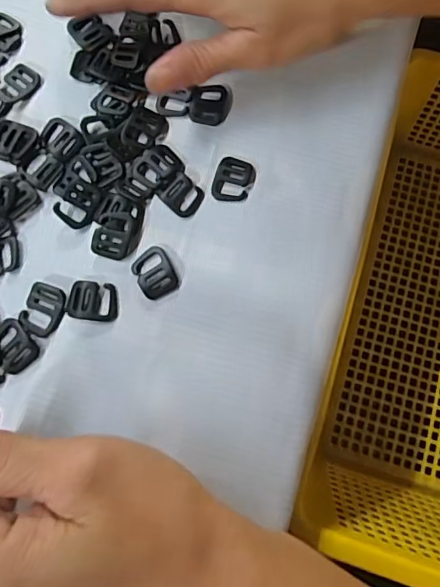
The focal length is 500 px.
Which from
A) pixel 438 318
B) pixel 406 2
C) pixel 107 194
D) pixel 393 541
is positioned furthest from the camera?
pixel 438 318

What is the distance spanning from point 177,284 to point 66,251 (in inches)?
2.29

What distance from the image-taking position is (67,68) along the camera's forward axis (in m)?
0.27

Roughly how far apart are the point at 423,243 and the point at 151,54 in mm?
254

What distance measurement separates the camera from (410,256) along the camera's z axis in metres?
0.39

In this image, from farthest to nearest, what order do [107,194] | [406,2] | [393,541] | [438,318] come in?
[438,318]
[393,541]
[107,194]
[406,2]

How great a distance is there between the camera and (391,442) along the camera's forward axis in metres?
0.37

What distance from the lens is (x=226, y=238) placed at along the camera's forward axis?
10.02 inches

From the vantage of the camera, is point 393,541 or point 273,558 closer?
point 273,558

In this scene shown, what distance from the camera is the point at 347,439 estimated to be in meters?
0.38

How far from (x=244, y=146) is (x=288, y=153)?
0.079ft

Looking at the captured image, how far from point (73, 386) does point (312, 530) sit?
0.14 m

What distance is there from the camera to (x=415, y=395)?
37.5 centimetres

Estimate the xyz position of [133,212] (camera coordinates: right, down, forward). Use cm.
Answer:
(-4.3, -4.3, 25.9)

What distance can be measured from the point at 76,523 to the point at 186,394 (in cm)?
7.6

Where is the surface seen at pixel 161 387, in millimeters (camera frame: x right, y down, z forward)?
(-25, 40, 253)

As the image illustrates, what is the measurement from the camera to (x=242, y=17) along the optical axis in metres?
0.21

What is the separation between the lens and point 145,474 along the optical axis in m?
0.20

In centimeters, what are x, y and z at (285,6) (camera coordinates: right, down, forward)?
(2.9, -12.9, 20.4)

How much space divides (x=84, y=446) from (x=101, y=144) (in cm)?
14.3

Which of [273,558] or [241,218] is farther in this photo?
[241,218]

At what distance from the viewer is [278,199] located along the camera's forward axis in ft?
0.83
